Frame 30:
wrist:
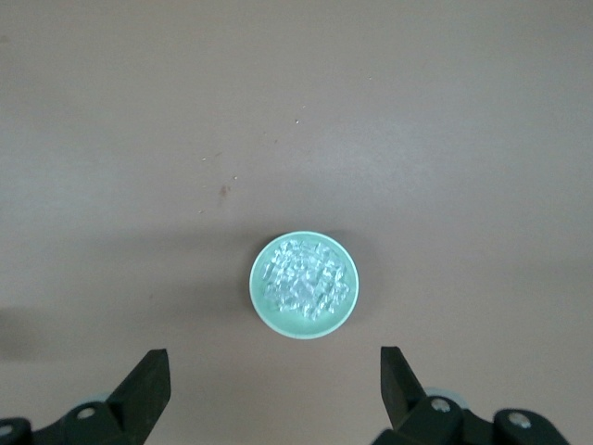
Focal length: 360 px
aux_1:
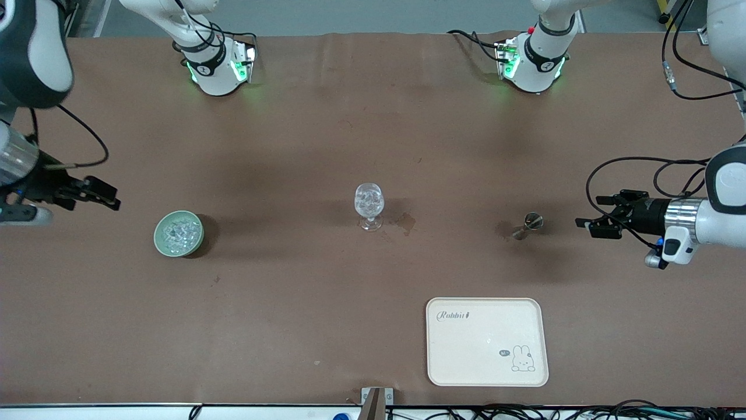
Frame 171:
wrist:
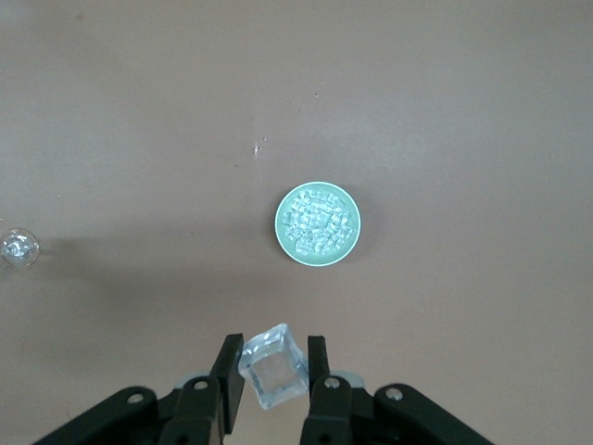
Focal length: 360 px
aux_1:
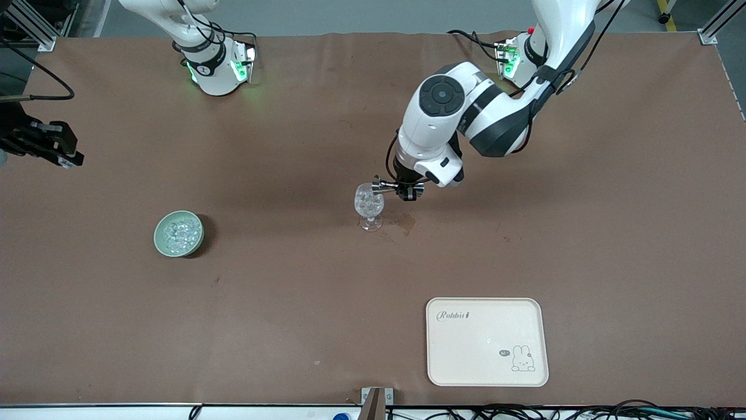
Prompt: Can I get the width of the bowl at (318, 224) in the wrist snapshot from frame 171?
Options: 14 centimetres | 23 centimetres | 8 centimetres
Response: 14 centimetres

